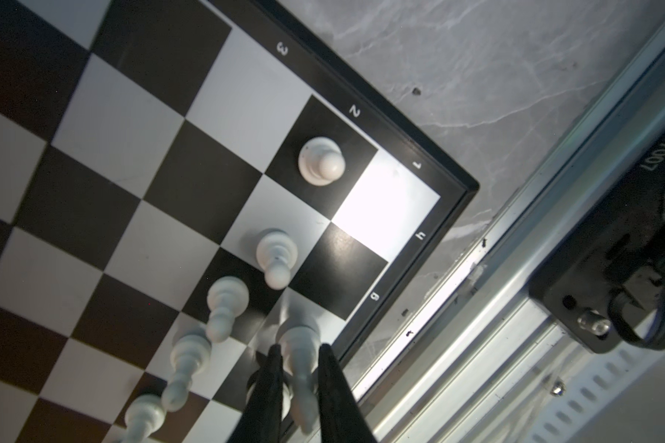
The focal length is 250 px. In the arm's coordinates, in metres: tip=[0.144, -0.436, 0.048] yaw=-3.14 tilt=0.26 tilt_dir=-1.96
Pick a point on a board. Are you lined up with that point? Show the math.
Board: at (141, 114)
Where the gripper would land: (299, 360)
Error right in the picture ≈ -0.052 m
Error up in the picture ≈ 0.083 m
Picture right, in the arm's axes = (cos(yaw), sin(yaw)) = (cos(-3.14), sin(-3.14)) = (-1.000, -0.002)
Picture up, in the arm's axes = (-sin(yaw), cos(yaw)) = (0.002, -1.000)
Move = error right × picture right + error up × picture up = -0.052 × (-1.000, -0.002) + 0.083 × (0.002, -1.000) = (0.052, -0.083) m
New position = tip + move = (0.144, -0.436) + (0.052, -0.083) = (0.196, -0.519) m
Length of the move = √(0.052² + (-0.083)²) = 0.098 m
Lined up (within 0.02 m)? 0.098 ≥ 0.02, so no
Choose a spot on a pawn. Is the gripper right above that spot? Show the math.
Pawn: at (277, 250)
Where the gripper would land: (299, 360)
Error right in the picture ≈ -0.008 m
Error up in the picture ≈ 0.039 m
Picture right, in the arm's axes = (cos(yaw), sin(yaw)) = (cos(-3.14), sin(-3.14)) = (-1.000, -0.002)
Picture up, in the arm's axes = (-sin(yaw), cos(yaw)) = (0.002, -1.000)
Move = error right × picture right + error up × picture up = -0.008 × (-1.000, -0.002) + 0.039 × (0.002, -1.000) = (0.008, -0.039) m
New position = tip + move = (0.144, -0.436) + (0.008, -0.039) = (0.152, -0.475) m
Length of the move = √(0.008² + (-0.039)²) = 0.040 m
Lined up (within 0.02 m)? 0.040 ≥ 0.02, so no
